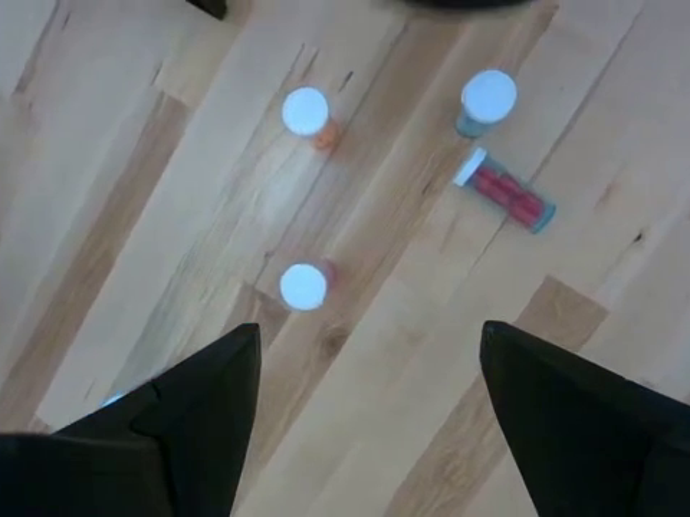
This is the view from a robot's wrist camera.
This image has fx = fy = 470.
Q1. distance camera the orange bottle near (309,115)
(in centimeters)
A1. 25.6 cm

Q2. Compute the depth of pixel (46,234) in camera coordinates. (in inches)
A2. 13.5 in

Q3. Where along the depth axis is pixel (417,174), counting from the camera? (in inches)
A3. 12.3 in

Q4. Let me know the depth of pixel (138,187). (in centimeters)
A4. 33.3 cm

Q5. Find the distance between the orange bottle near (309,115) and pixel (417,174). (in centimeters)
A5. 9.1 cm

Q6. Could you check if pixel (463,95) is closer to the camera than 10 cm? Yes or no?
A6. no

